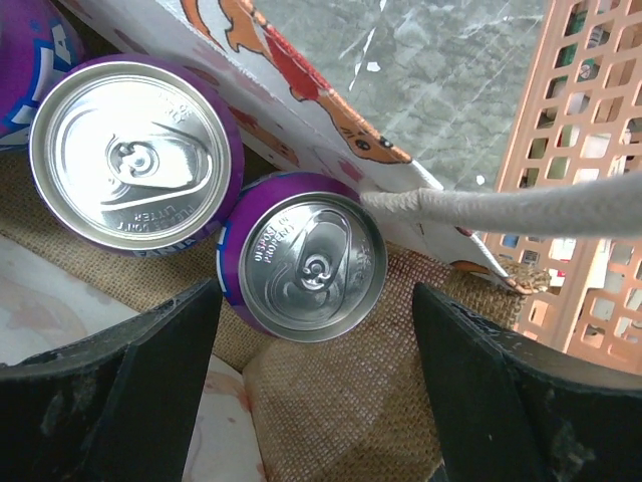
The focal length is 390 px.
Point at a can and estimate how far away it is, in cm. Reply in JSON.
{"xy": [136, 146], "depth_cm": 11.0}
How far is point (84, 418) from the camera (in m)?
0.062
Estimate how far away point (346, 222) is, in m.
0.137
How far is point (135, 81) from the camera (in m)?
0.109
